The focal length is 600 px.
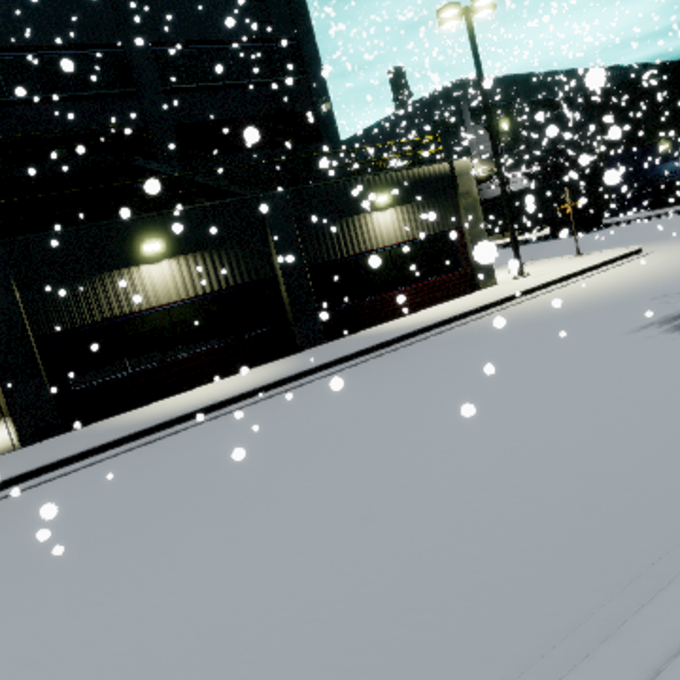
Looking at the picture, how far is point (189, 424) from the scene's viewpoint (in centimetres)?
1350

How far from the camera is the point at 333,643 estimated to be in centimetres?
474

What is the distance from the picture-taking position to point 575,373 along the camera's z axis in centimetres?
1018

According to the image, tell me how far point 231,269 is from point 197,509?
10.6m

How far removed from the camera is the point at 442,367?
13.0 metres

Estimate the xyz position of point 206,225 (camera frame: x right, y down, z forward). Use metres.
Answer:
(-3.85, -3.32, 17.61)

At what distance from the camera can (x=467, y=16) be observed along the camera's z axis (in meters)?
21.8

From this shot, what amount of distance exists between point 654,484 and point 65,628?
6019mm

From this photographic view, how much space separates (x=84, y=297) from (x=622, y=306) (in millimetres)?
13568

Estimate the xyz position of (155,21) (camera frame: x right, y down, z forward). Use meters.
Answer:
(-7.49, -12.99, 24.82)

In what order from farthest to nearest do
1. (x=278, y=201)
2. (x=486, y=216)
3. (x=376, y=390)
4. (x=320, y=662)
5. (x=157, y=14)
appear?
(x=486, y=216) > (x=157, y=14) > (x=278, y=201) > (x=376, y=390) > (x=320, y=662)

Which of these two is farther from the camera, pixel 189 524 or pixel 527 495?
pixel 189 524

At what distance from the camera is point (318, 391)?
1374cm

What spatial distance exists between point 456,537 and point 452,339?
10.4 metres

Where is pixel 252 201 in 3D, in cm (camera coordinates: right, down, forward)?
(-264, -420, 1834)

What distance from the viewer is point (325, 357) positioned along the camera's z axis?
16382mm

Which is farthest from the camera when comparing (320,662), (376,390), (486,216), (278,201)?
(486,216)

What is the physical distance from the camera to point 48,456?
13.0 m

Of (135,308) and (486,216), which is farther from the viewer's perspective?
(486,216)

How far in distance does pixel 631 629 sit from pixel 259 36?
28.6 metres

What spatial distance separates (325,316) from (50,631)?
6.50 metres

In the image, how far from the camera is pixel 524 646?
4161mm
